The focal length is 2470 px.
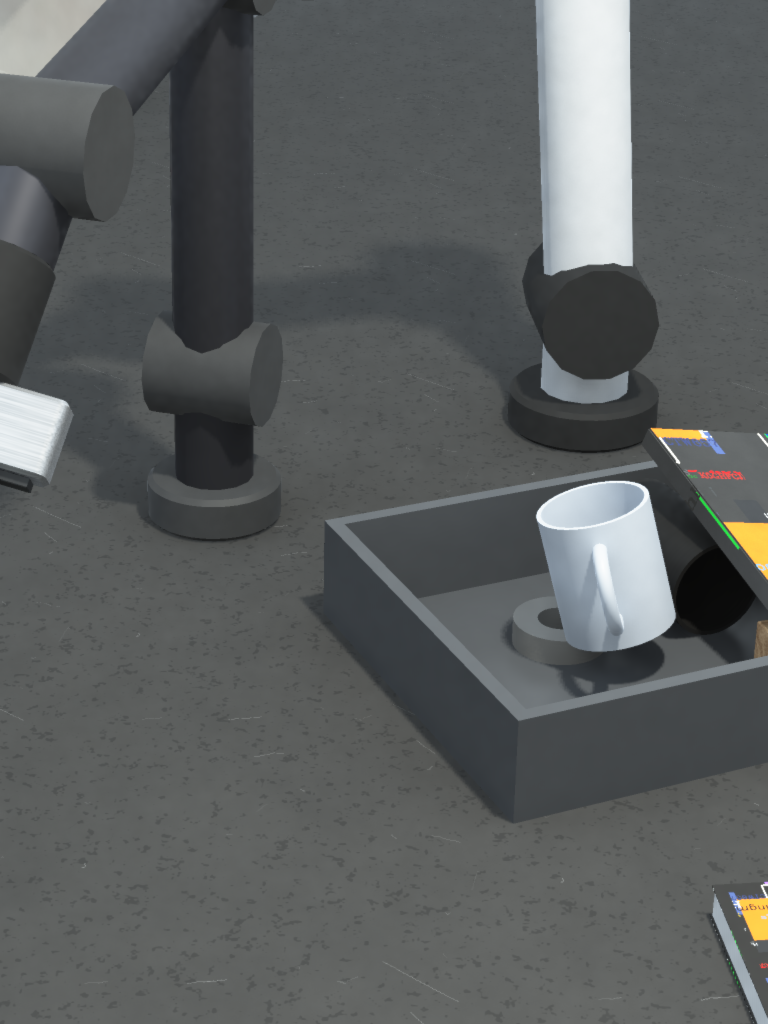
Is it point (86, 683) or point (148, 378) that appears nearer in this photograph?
point (86, 683)

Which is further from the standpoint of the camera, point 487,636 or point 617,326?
point 617,326

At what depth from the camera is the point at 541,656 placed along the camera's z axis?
5.651 ft

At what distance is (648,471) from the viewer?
1.848m

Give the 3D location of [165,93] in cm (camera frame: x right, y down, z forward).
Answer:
(-26.2, -50.2, 295.5)

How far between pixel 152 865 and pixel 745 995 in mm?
365

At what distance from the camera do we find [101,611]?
1784mm

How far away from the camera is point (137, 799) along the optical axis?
5.123 feet

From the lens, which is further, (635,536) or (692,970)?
(635,536)

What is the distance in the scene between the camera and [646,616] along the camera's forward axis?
1.674 metres

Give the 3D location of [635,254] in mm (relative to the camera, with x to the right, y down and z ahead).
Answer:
(253, -259, 2484)

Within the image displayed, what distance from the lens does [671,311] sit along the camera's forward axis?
2344 mm

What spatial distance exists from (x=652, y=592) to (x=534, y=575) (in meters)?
0.183

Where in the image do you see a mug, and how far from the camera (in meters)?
[606,566], 1.627 meters

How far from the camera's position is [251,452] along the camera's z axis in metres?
1.902

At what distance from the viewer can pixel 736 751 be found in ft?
5.253

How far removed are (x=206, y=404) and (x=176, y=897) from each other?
494 mm

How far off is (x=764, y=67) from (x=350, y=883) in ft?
6.152
